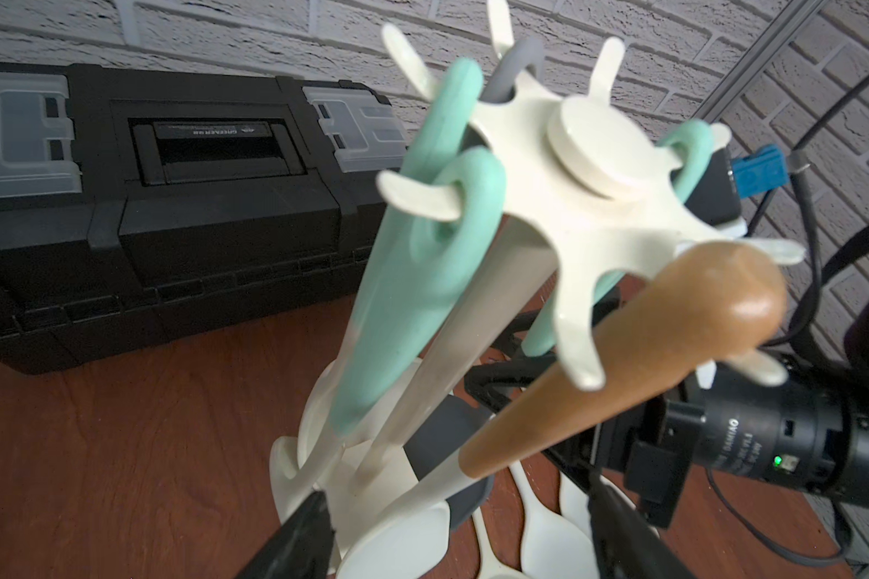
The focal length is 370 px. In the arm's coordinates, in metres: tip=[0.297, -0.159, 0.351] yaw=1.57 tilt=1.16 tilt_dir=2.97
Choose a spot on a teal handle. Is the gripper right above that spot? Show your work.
Teal handle: pixel (691, 136)
Going straight down, the gripper lands at: (337, 572)
Gap right in the picture: about 0.039 m
Gap up in the picture: about 0.072 m
Picture right, in the arm's axes = (cos(yaw), sin(yaw)) = (cos(1.57), sin(1.57)) = (0.001, 1.000)
Picture up, in the arm's axes = (-sin(yaw), cos(yaw)) = (-1.000, 0.001)
Move = gap right * picture right + gap up * picture up = 0.039 * (0.001, 1.000) + 0.072 * (-1.000, 0.001) = (-0.072, 0.039) m
New position = tip + move = (0.297, -0.159) + (-0.072, 0.039) = (0.225, -0.120) m
Length of the move = sqrt((-0.072)^2 + 0.039^2) = 0.082 m
Lined up (within 0.02 m)? 0.082 >= 0.02, so no
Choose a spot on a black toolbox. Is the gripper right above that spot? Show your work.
Black toolbox: pixel (157, 205)
Going straight down, the gripper lands at: (337, 572)
Gap right in the picture: about -0.193 m
Gap up in the picture: about 0.209 m
Picture right, in the arm's axes = (cos(yaw), sin(yaw)) = (cos(1.57), sin(1.57)) = (0.001, 1.000)
Picture up, in the arm's axes = (-sin(yaw), cos(yaw)) = (-1.000, 0.001)
Move = gap right * picture right + gap up * picture up = -0.193 * (0.001, 1.000) + 0.209 * (-1.000, 0.001) = (-0.209, -0.193) m
New position = tip + move = (0.297, -0.159) + (-0.209, -0.193) = (0.088, -0.352) m
Length of the move = sqrt((-0.209)^2 + (-0.193)^2) = 0.284 m
Lined up (within 0.02 m)? 0.284 >= 0.02, so no
